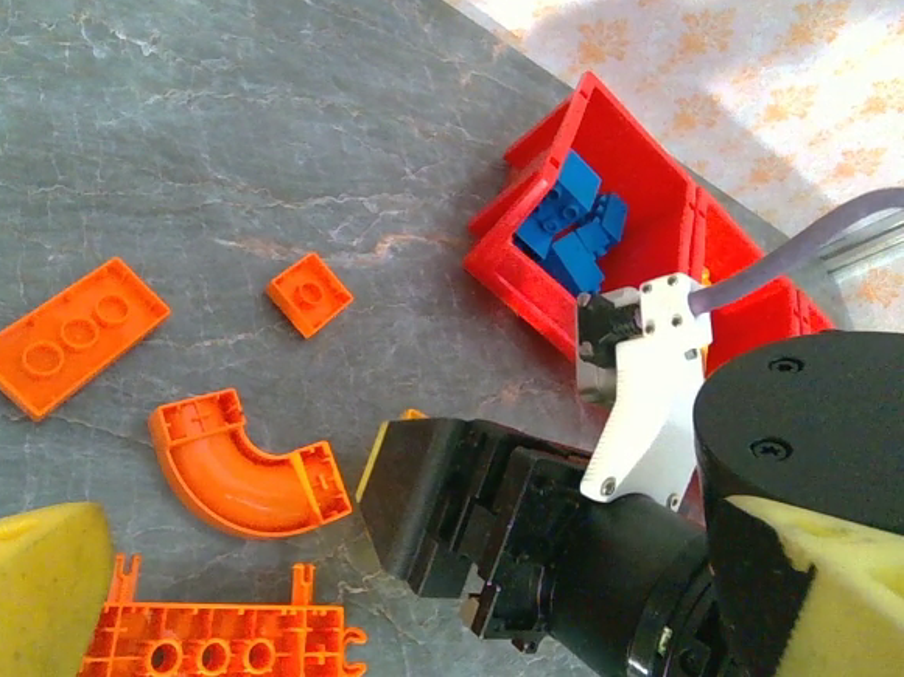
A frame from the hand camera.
Question: To get to the long plate at pixel <70, 336>, must the arch move right or left in the picture? Return JSON.
Answer: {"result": "left"}

Question: Would the long plate at pixel <70, 336> be too wide to fit between fingers spread 60 mm apart? Return JSON.
Answer: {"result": false}

Question: To drag the long plate at pixel <70, 336> across to the arch, does it go up or down in the image? Return JSON.
Answer: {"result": "down"}

